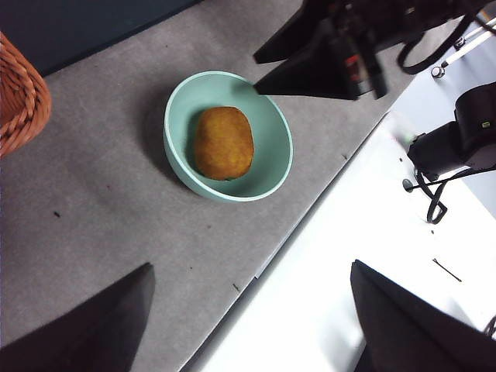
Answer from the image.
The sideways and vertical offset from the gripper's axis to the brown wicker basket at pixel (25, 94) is 5.8 in to the left and 1.8 in up.
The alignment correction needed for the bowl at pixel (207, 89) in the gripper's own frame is 1.8 in to the left and 1.6 in up.
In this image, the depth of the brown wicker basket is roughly 9.0 in.
